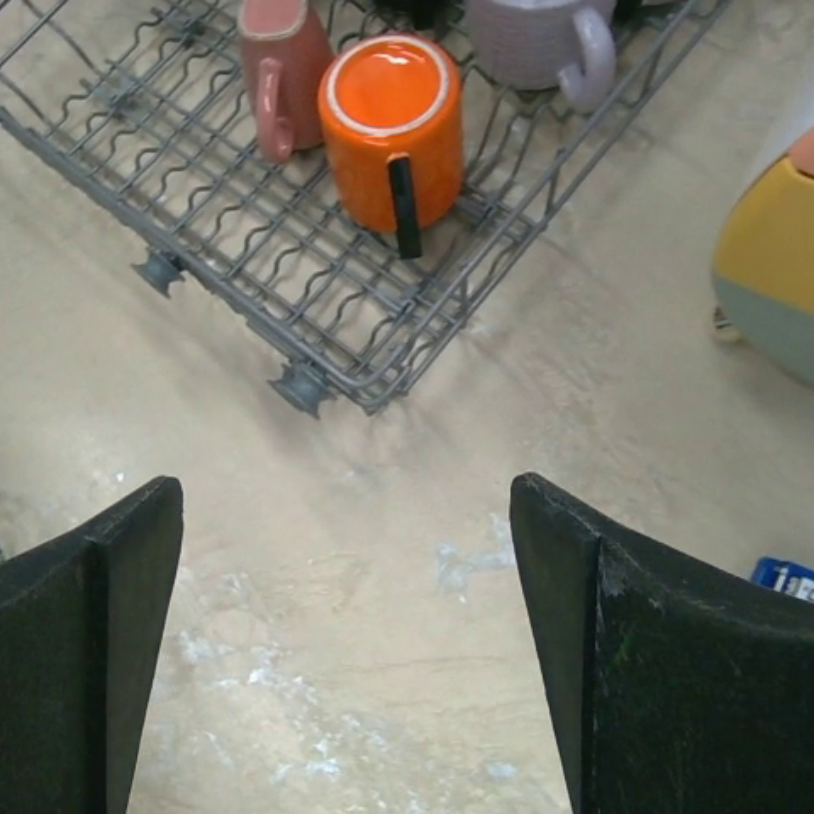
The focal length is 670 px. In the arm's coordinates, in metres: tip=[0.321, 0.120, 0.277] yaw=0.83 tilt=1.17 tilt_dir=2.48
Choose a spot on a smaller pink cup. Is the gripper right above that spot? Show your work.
Smaller pink cup: at (280, 68)
Spot straight below the gripper: (428, 558)
Error right in the picture ≈ -0.075 m
Error up in the picture ≈ 0.293 m
Picture right, in the arm's axes = (cos(yaw), sin(yaw)) = (cos(0.83), sin(0.83)) = (0.675, 0.738)
Picture up, in the arm's axes = (-sin(yaw), cos(yaw)) = (-0.738, 0.675)
Move = error right · picture right + error up · picture up = -0.075 · (0.675, 0.738) + 0.293 · (-0.738, 0.675) = (-0.267, 0.142) m
New position = tip + move = (0.321, 0.120) + (-0.267, 0.142) = (0.054, 0.262) m
Length of the move = √((-0.267)² + 0.142²) = 0.302 m
Lined up (within 0.02 m)? 0.302 ≥ 0.02, so no
